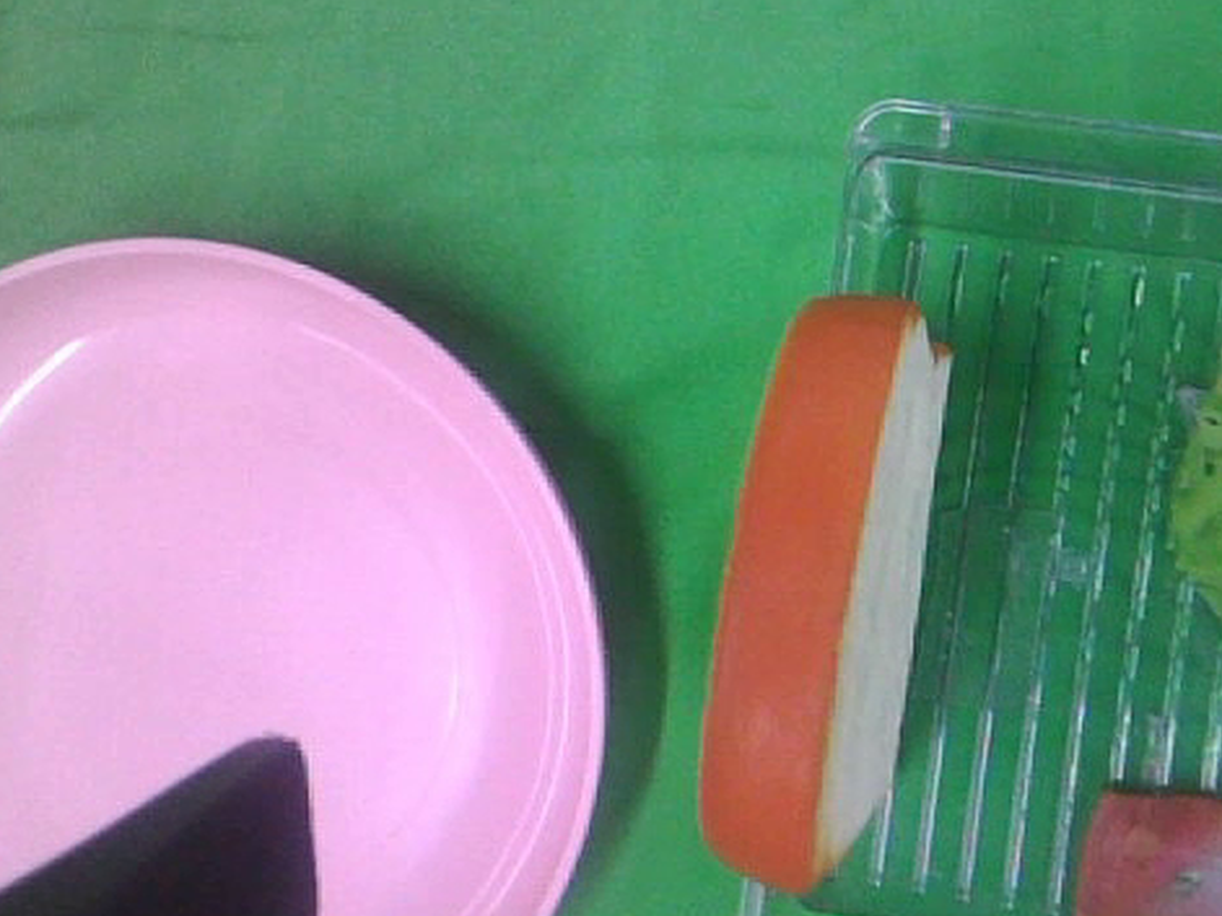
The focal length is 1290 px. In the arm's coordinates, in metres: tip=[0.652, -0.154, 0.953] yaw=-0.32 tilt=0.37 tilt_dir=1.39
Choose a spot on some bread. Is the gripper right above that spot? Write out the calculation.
Bread: at (828, 577)
Going straight down, the gripper lands at: (818, 713)
Error right in the image ≈ 0.002 m
Error up in the image ≈ 0.021 m
Image right, in the arm's axes = (cos(yaw), sin(yaw)) = (cos(-0.32), sin(-0.32)) = (0.949, -0.315)
Image up, in the arm's axes = (-sin(yaw), cos(yaw)) = (0.315, 0.949)
Move = error right × image right + error up × image up = 0.002 × (0.949, -0.315) + 0.021 × (0.315, 0.949) = (0.009, 0.019) m
New position = tip + move = (0.652, -0.154) + (0.009, 0.019) = (0.661, -0.135) m
Distance to move = √(0.009² + 0.019²) = 0.021 m
Lined up (within 0.02 m)? 0.021 ≥ 0.02, so no
